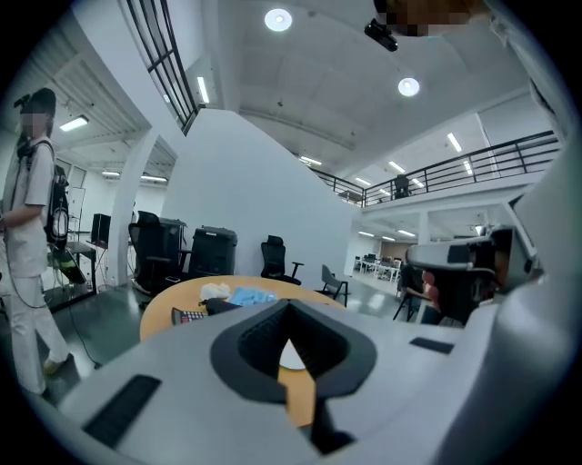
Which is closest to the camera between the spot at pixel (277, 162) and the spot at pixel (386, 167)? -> The spot at pixel (277, 162)
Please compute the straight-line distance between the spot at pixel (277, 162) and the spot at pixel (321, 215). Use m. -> 1.40 metres
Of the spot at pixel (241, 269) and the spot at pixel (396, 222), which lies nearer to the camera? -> The spot at pixel (241, 269)
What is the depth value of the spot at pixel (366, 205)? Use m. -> 4.55 metres
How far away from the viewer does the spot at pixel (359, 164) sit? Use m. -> 4.61 metres
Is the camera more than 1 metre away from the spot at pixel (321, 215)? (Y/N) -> Y
